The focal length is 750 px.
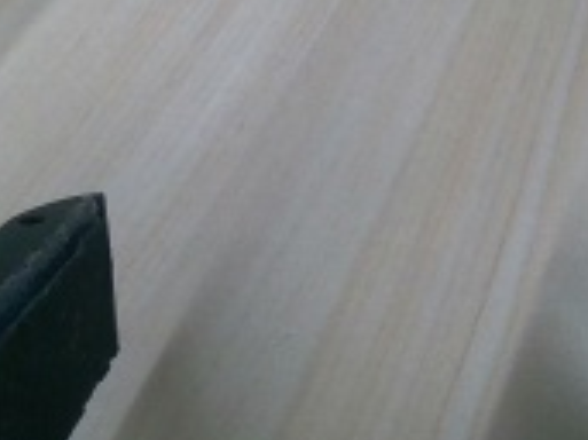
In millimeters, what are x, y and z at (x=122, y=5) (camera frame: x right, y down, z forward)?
(-33, -42, 145)

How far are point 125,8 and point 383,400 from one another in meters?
0.09

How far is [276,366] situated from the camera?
11.6 cm

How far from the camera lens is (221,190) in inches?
5.06

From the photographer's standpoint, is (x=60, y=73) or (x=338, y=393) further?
(x=60, y=73)

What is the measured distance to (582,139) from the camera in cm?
13.2

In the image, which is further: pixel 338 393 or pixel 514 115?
pixel 514 115

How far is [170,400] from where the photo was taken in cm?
11.4

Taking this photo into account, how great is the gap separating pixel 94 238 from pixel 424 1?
0.290ft

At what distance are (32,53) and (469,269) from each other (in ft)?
0.29

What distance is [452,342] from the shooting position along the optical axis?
0.12 m

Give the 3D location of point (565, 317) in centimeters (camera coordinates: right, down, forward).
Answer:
(4.4, 1.6, 11.8)

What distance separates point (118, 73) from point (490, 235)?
0.240ft

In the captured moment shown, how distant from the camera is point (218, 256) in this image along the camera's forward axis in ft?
0.41

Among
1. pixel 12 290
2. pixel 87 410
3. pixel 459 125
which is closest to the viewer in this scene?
pixel 12 290

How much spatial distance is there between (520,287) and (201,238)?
0.174 feet

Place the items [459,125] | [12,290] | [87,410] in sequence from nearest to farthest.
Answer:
[12,290] → [87,410] → [459,125]

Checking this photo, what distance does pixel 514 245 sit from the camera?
0.405 ft

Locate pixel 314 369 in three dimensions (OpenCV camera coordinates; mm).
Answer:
(3, 23, 115)

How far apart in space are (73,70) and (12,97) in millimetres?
12

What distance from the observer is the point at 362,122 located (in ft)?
0.44

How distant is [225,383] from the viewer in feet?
0.38

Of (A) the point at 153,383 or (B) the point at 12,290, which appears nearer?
(B) the point at 12,290
